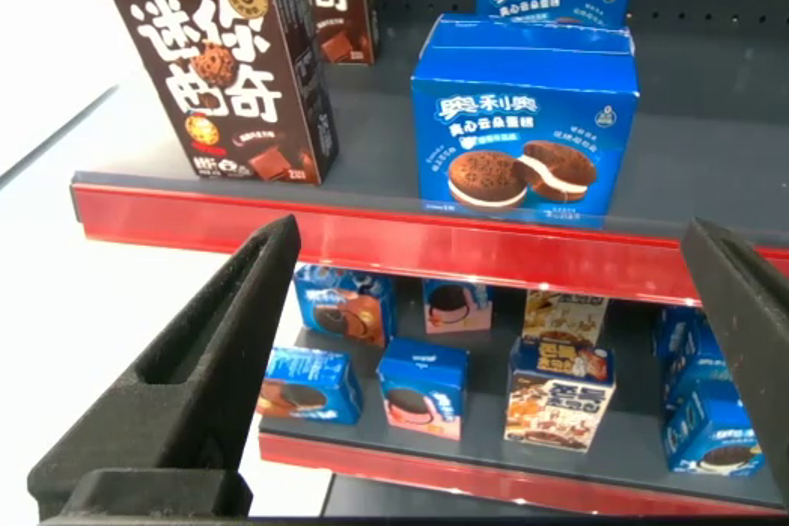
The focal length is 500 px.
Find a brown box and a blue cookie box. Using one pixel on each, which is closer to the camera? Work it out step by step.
Brown box: at (222, 35), depth ≈ 27.3 cm
Blue cookie box: at (509, 88), depth ≈ 24.5 cm
Depths: 24.5 < 27.3
Closer: blue cookie box
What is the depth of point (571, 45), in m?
0.263
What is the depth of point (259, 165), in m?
0.330
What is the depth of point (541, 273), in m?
0.314
